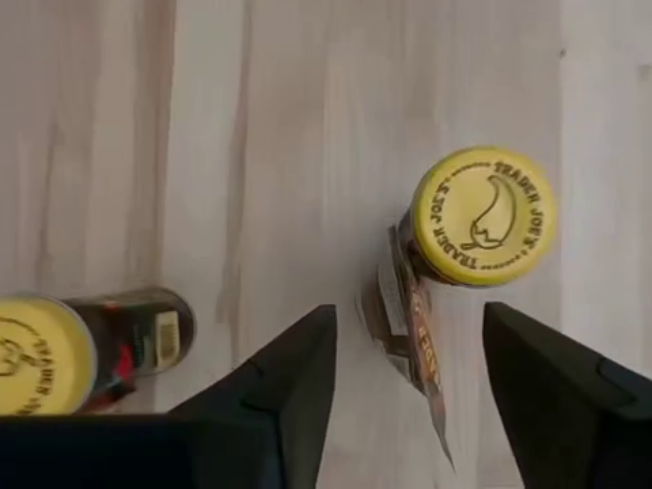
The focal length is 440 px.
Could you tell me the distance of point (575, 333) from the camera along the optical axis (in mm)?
239

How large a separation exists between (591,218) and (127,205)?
27.5 centimetres

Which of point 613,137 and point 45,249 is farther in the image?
point 45,249

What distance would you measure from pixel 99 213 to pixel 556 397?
0.27 m

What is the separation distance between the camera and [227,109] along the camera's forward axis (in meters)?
0.27

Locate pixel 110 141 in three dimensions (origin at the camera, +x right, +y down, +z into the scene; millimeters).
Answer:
(-129, -62, 277)

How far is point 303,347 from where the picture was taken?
0.264 ft

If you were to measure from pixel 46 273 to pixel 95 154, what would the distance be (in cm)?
7.7

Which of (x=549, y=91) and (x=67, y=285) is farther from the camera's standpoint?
(x=67, y=285)

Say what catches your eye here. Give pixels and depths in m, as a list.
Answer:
- yellow-lidded jar (484, 215): 0.145 m

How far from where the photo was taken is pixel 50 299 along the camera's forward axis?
0.556 ft

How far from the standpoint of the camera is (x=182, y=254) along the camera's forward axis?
267mm

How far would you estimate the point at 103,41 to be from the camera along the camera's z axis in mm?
283

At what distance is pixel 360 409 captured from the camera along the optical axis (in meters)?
0.25

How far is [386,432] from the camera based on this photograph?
0.806 feet

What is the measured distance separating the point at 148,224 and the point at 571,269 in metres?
0.25

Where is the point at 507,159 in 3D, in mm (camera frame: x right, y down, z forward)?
(62, -29, 144)

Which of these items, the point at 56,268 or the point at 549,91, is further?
the point at 56,268
